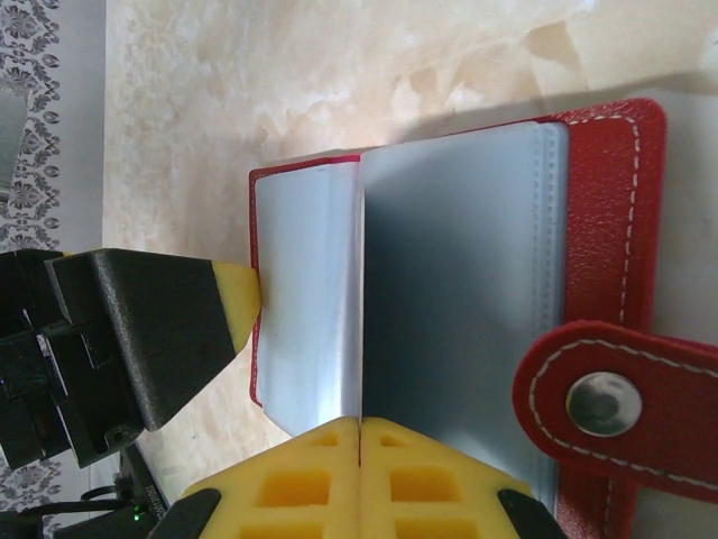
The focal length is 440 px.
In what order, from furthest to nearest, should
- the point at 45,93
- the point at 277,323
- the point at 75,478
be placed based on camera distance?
the point at 75,478 → the point at 45,93 → the point at 277,323

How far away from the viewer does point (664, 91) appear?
79 millimetres

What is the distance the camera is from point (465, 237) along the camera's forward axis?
0.302 feet

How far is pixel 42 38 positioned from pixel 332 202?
0.54 m

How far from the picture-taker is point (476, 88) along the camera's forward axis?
0.362 ft

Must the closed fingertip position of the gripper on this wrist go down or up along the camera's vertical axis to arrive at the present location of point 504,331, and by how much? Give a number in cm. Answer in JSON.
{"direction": "up", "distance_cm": 2.4}

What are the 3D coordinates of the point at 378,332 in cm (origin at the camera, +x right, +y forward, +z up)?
(0.5, 11.2, -1.5)

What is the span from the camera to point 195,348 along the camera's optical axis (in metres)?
0.15

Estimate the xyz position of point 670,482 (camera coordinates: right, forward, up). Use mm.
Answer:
(44, 62, -29)

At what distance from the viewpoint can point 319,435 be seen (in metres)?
0.08

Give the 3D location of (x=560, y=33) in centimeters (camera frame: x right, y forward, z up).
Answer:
(4.3, 9.4, 5.2)

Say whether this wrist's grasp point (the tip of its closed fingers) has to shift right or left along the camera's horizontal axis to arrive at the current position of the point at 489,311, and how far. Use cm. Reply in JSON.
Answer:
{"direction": "right", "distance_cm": 2.6}

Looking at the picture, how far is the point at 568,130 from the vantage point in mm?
79

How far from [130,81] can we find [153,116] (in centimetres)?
8.3

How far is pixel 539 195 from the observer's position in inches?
3.17

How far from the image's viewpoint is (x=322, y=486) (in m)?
0.07

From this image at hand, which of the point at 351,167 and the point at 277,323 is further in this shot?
the point at 277,323

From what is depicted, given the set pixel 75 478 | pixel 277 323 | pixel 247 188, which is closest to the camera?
pixel 277 323

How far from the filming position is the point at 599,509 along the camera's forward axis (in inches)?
3.21

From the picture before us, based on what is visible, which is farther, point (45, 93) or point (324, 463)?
point (45, 93)

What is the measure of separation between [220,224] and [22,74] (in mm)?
415

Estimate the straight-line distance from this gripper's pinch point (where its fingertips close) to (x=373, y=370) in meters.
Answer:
0.02

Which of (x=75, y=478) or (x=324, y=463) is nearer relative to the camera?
(x=324, y=463)

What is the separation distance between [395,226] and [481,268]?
2.6cm

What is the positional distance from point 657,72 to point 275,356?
13.7 cm

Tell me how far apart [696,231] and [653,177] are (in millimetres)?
15

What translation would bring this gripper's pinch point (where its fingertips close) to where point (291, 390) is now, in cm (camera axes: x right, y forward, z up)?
(-2.4, 5.7, -0.4)
